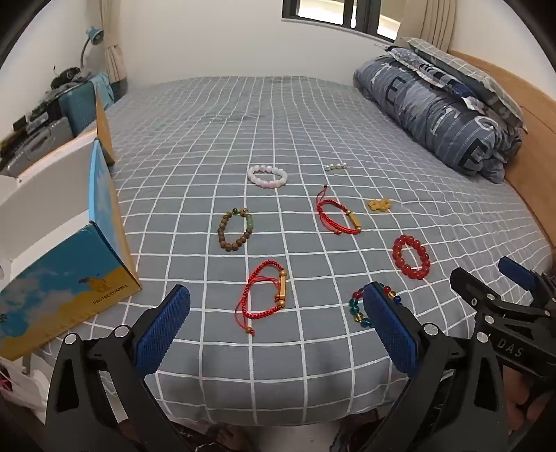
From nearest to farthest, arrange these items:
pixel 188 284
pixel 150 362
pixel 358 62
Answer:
pixel 150 362 → pixel 188 284 → pixel 358 62

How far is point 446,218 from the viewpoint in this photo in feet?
1.131

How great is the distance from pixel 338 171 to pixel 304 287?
273mm

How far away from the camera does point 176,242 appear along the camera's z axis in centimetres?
26.3

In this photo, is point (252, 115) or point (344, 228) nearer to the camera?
point (344, 228)

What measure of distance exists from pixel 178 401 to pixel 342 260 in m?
0.248

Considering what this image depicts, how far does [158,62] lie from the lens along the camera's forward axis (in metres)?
0.826

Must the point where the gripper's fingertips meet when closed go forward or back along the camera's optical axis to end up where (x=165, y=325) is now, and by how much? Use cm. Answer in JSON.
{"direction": "back", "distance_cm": 5.1}

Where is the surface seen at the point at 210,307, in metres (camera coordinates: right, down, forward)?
(-0.069, 0.083, 0.207)

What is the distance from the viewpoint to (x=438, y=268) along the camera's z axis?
0.260 m

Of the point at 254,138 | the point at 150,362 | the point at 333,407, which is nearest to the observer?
the point at 150,362

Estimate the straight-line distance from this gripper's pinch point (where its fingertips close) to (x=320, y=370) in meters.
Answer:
0.114

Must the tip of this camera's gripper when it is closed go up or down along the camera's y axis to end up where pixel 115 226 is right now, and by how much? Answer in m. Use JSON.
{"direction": "up", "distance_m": 0.038}

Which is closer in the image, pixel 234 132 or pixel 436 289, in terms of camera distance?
pixel 436 289

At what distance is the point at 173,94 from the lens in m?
0.819

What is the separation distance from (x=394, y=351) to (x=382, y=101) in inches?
43.74

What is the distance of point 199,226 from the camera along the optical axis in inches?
11.21

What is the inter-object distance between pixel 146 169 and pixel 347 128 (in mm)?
627

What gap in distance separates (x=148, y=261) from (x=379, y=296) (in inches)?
10.30

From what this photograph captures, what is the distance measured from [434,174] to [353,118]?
42.6 cm

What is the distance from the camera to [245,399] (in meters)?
0.147

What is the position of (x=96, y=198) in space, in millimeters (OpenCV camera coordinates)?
(-180, -30, 156)

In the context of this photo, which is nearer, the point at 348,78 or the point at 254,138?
the point at 254,138

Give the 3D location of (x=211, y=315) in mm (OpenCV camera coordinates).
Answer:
(-67, 89, 201)

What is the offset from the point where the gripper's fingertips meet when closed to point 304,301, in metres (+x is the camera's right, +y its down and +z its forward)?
(0.030, 0.043, 0.088)

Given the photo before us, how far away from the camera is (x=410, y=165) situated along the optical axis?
0.489 meters

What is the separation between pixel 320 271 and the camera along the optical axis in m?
0.249
